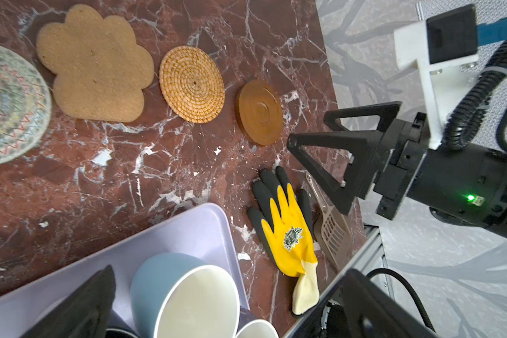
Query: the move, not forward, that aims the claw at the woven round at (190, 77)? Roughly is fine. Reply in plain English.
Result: Correction is 5 cm left and 2 cm up.
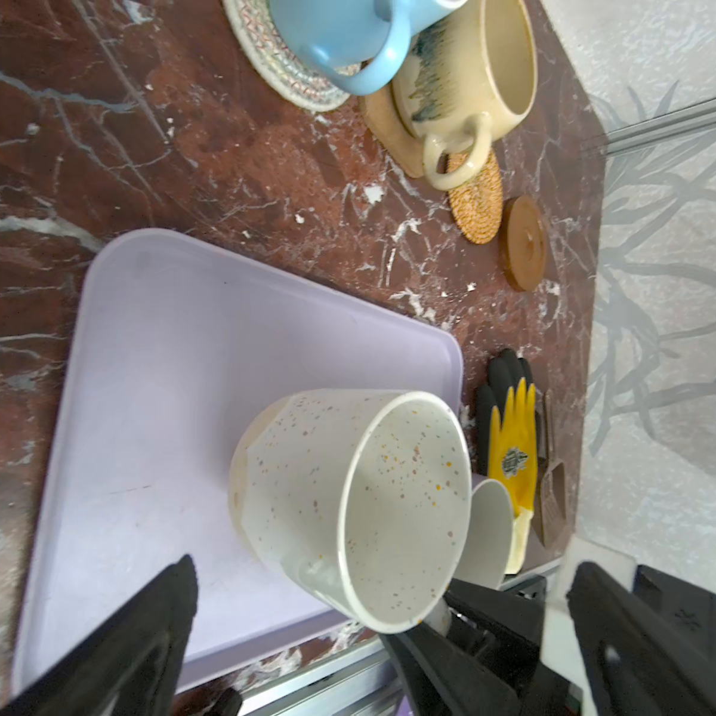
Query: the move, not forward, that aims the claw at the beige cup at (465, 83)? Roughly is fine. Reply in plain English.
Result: Correction is 6 cm right and 12 cm up.
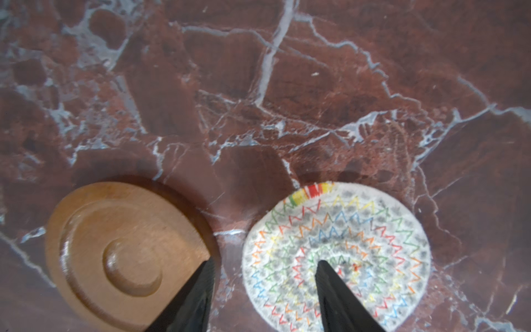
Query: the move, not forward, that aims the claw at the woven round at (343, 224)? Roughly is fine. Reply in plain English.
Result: Correction is 4 cm right and 1 cm up.
